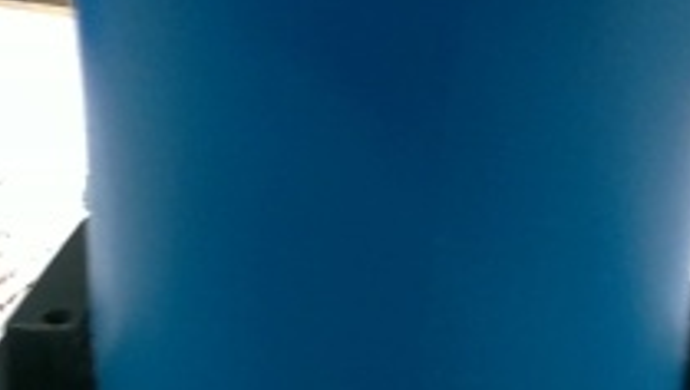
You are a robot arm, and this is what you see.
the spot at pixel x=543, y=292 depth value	5.3 centimetres
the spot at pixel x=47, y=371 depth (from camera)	7.4 centimetres
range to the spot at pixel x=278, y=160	4.9 centimetres
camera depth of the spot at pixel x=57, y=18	53.6 centimetres
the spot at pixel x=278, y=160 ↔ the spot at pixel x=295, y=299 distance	1.1 centimetres
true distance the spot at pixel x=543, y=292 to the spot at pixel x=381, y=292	1.2 centimetres
